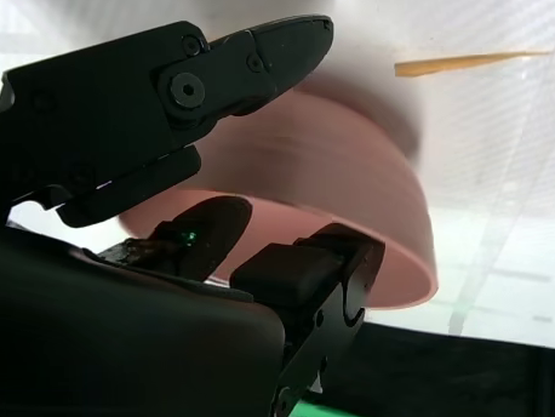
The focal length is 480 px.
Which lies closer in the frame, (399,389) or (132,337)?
(132,337)

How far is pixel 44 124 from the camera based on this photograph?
0.073m

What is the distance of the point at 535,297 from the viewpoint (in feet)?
1.050

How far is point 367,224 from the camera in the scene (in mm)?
130

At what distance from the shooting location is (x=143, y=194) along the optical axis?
0.313ft

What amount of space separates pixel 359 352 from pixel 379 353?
0.032m

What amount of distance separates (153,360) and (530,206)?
199 millimetres

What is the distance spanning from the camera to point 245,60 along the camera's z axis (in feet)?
0.324

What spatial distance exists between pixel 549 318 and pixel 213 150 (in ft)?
1.075

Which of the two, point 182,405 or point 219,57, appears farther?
point 219,57

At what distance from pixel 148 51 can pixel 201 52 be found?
1.2cm

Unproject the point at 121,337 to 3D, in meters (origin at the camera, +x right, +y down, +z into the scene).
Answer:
(-0.020, 0.017, 0.063)

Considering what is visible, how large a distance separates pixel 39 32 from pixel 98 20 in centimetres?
3.2

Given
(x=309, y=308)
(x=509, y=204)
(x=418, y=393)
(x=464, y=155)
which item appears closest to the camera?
(x=309, y=308)

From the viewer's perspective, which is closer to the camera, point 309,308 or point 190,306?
point 190,306

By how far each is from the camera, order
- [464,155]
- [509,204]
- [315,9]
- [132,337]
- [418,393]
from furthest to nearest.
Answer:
[418,393]
[509,204]
[464,155]
[315,9]
[132,337]

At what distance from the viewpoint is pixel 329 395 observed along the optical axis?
73.9 centimetres

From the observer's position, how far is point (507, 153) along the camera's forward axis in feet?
0.599

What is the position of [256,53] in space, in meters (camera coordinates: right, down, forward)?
(-0.005, -0.033, 0.101)

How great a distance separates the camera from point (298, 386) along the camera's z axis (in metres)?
0.109

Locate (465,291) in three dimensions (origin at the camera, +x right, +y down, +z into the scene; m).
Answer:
(0.137, 0.060, 0.343)

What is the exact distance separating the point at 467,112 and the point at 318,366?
106 millimetres

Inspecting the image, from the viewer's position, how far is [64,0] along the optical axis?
6.59 inches
